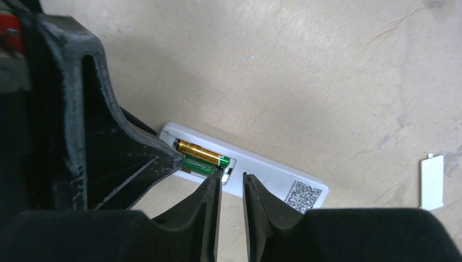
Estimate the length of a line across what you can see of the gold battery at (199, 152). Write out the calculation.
Physical size ~ 4.2 cm
Edges: (177, 144), (229, 163)
Size in pixels = sqrt((229 - 177)**2 + (163 - 144)**2) = 55 px
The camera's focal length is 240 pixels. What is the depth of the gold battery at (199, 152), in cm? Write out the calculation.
Depth = focal length * physical size / size in pixels = 240 * 4.2 / 55 = 18.3 cm
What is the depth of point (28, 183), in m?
0.08
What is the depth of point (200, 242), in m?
0.07
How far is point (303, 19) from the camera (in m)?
0.19
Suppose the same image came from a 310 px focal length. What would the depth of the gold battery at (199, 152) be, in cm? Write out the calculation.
Depth = focal length * physical size / size in pixels = 310 * 4.2 / 55 = 23.7 cm
